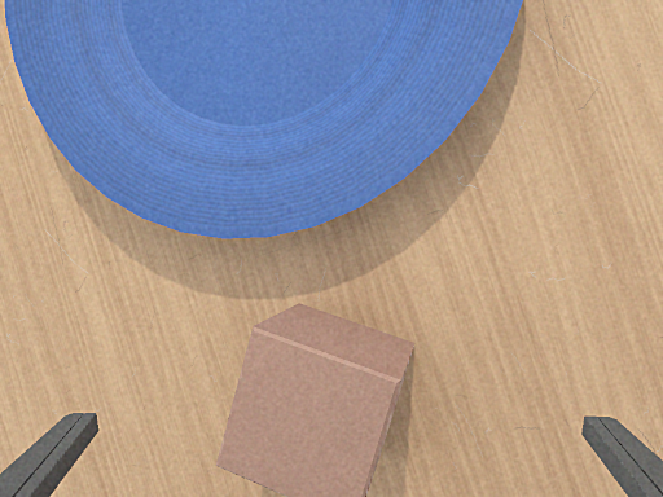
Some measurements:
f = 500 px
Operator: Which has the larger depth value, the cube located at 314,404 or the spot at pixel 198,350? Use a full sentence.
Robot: Between the spot at pixel 198,350 and the cube located at 314,404, the one that lies farther from the camera is the spot at pixel 198,350.
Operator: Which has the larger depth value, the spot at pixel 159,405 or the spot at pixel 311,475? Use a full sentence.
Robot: Between the spot at pixel 311,475 and the spot at pixel 159,405, the one that lies farther from the camera is the spot at pixel 159,405.
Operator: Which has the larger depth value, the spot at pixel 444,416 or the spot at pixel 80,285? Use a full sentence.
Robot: Between the spot at pixel 80,285 and the spot at pixel 444,416, the one that lies farther from the camera is the spot at pixel 80,285.
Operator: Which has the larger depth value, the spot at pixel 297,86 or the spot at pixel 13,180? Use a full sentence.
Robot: Between the spot at pixel 13,180 and the spot at pixel 297,86, the one that lies farther from the camera is the spot at pixel 13,180.
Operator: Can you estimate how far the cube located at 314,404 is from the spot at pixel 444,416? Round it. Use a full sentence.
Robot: Measured in 3D, the distance from the spot at pixel 444,416 to the cube located at 314,404 is 6 cm.
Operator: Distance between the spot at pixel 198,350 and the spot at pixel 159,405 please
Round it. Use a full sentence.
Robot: The actual distance between the spot at pixel 198,350 and the spot at pixel 159,405 is close to 3 cm.
